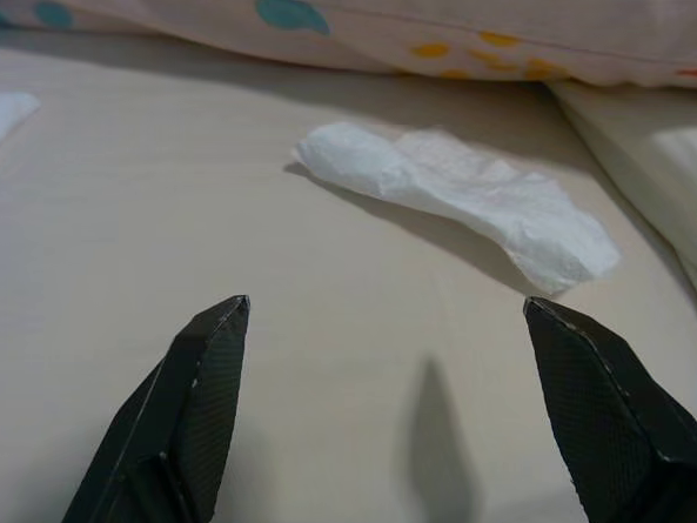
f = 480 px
farther one between the spot at [207, 82] and the spot at [227, 280]: spot at [207, 82]
measured depth of the long tissue seen at [456, 199] (cm): 19.0
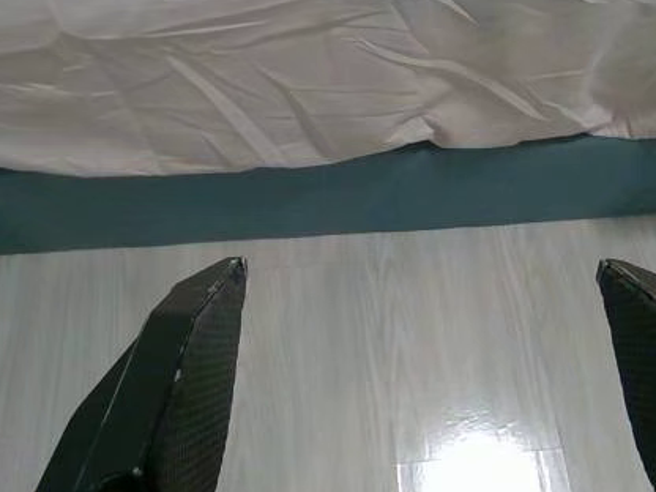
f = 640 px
farther one between the spot at [63, 461] and the spot at [398, 268]: spot at [398, 268]
measured depth of the floor seen at [382, 347] (cm): 77.0
